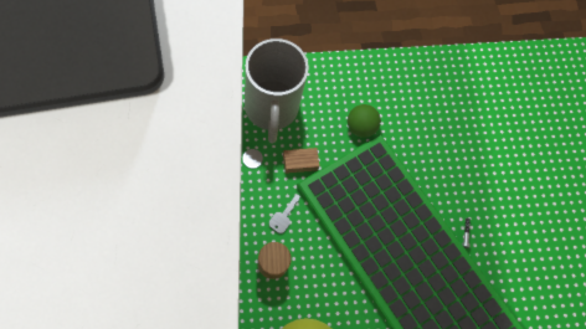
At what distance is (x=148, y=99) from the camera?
266 mm

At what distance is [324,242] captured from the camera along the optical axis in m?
0.69

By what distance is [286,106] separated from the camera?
66.4 centimetres

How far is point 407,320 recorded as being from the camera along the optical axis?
25.69 inches

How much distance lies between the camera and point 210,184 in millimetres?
256

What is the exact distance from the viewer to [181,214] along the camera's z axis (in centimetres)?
25.0

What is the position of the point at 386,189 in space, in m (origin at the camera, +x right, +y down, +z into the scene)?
(0.116, 0.031, 0.704)

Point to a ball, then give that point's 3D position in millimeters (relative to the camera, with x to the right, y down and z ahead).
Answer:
(364, 121), at (88, -55, 701)

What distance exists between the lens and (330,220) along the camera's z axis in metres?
0.68

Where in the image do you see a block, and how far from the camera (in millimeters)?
(301,160), 702 millimeters

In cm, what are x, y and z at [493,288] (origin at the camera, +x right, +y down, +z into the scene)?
(23.6, 14.7, 67.8)

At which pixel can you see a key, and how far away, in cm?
(282, 217), 69.0 cm

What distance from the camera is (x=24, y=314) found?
23.0 cm
